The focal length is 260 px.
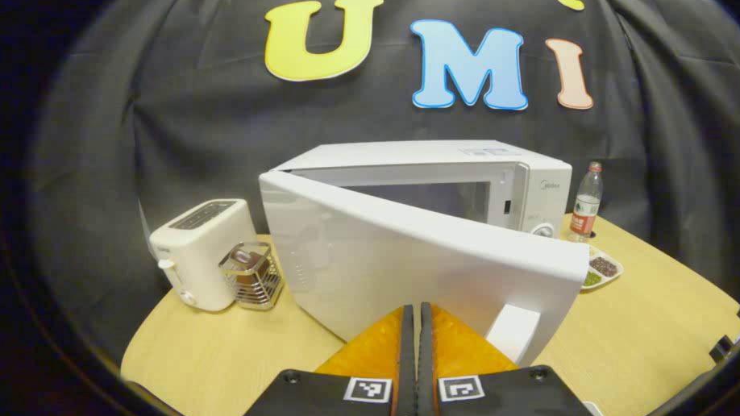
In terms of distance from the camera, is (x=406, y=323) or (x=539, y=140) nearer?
(x=406, y=323)

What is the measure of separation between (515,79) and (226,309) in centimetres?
101.4

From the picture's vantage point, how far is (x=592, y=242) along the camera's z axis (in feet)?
1.59

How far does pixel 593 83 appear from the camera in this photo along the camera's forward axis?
57.2 cm

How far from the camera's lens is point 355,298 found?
241 mm

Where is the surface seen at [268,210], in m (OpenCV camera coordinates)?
(-0.137, 0.005, 0.327)

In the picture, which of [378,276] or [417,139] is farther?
[417,139]

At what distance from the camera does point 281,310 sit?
1.429 ft

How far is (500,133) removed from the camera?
2.210 ft

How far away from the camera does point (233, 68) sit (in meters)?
0.57

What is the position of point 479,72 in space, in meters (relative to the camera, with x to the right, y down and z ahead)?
(0.303, -0.446, 0.602)

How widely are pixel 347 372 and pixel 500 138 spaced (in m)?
0.79

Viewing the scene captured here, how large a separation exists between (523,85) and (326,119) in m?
0.61

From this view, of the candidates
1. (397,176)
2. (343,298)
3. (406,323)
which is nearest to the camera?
(406,323)

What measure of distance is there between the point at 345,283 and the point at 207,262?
31.8 cm

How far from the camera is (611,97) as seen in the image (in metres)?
0.58

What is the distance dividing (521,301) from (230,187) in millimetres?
789

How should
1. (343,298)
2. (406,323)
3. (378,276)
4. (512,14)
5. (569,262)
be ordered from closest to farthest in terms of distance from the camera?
(569,262) → (406,323) → (378,276) → (343,298) → (512,14)

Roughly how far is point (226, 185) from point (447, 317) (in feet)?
2.50

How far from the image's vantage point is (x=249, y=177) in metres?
0.69

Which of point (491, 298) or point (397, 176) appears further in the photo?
point (397, 176)

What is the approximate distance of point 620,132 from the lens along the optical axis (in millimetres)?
617

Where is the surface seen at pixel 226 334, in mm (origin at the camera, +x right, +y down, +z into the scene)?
(-271, 260, 358)
